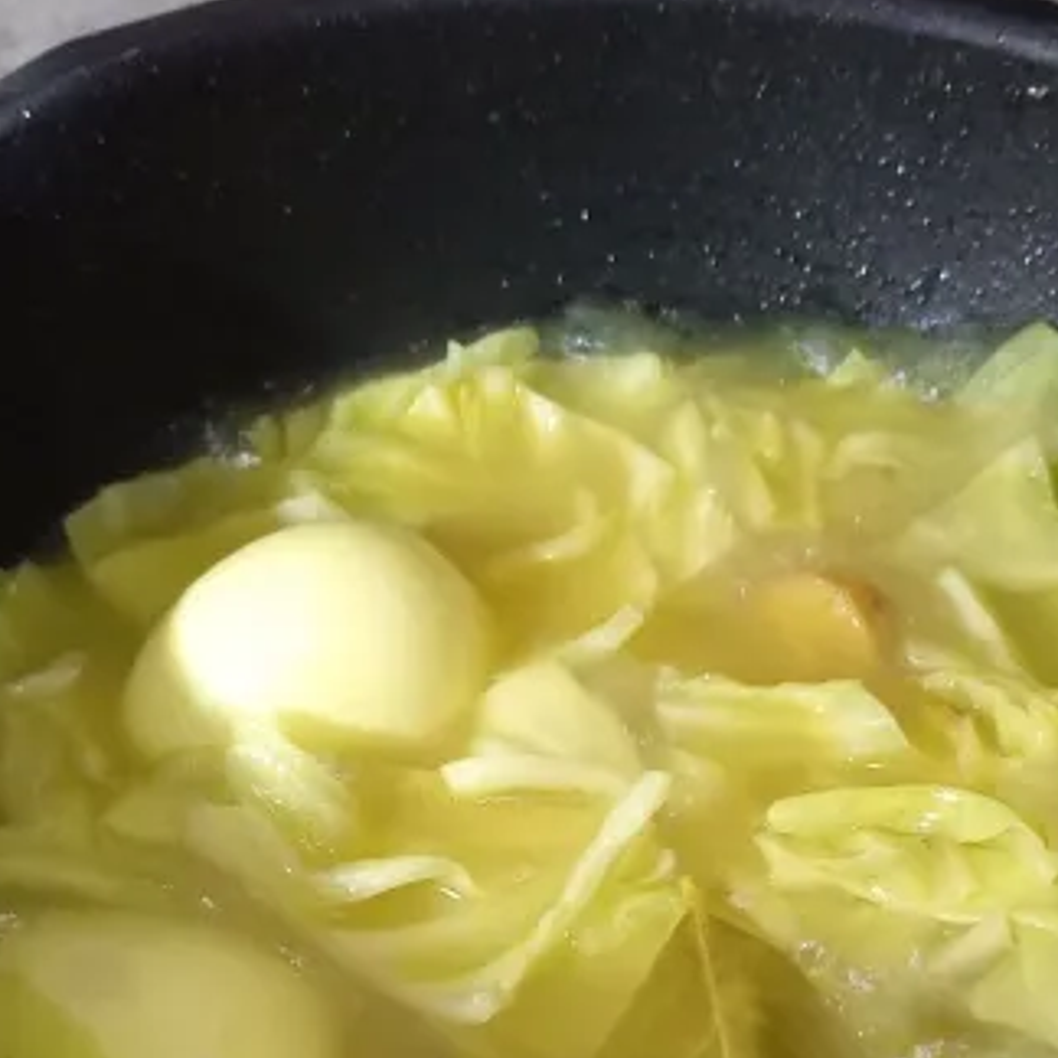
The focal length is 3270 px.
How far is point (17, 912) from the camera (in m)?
0.441
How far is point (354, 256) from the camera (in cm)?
49.7
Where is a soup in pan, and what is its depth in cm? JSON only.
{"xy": [661, 964], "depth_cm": 42.9}
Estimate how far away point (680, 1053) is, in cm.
41.8
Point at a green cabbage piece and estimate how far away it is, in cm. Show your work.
Location: (462, 922)
Edges: (194, 850), (677, 902)
Size in the image = √((677 - 194)² + (902 - 850)²) = 486 px
Real size ≈ 6.5 cm
Distance from the camera = focal length × real size / size in the image = 3270 × 6.5 / 486 = 43.7 cm
